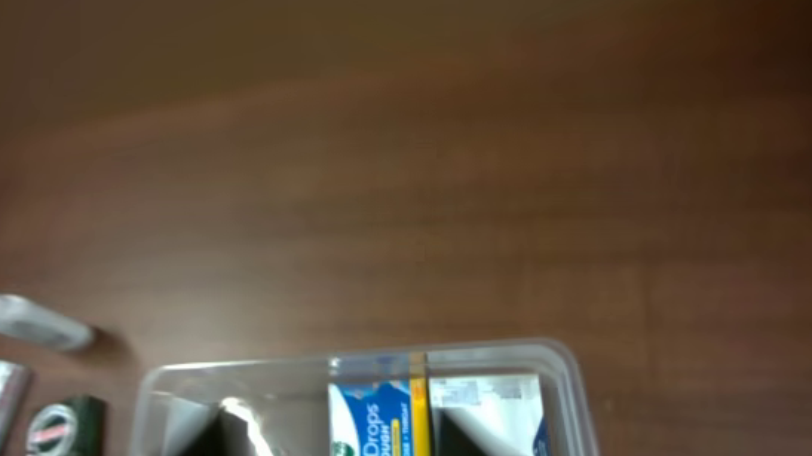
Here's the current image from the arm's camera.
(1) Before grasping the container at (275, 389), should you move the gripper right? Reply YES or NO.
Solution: NO.
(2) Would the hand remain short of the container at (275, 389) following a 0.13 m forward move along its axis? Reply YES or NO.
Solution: YES.
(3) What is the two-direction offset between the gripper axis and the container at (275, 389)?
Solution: Left by 0.065 m and down by 0.226 m.
